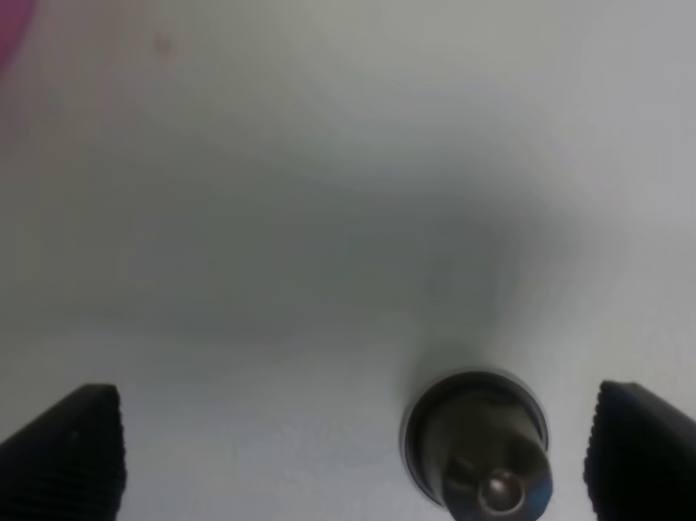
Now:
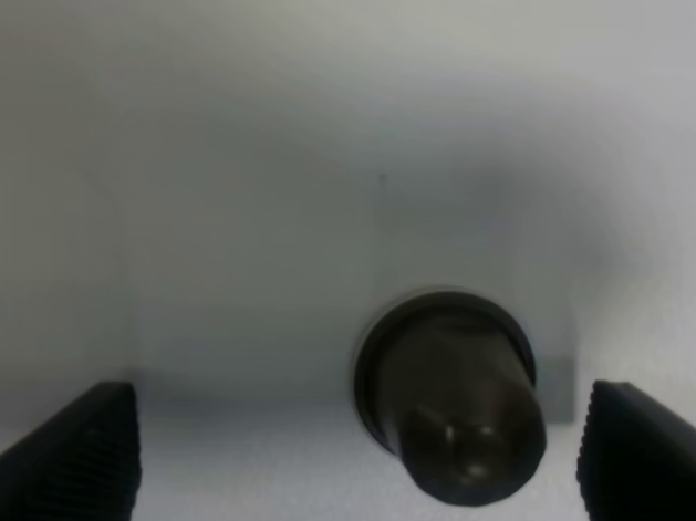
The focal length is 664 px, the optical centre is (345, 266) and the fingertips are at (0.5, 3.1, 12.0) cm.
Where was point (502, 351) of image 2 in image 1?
[520, 418]
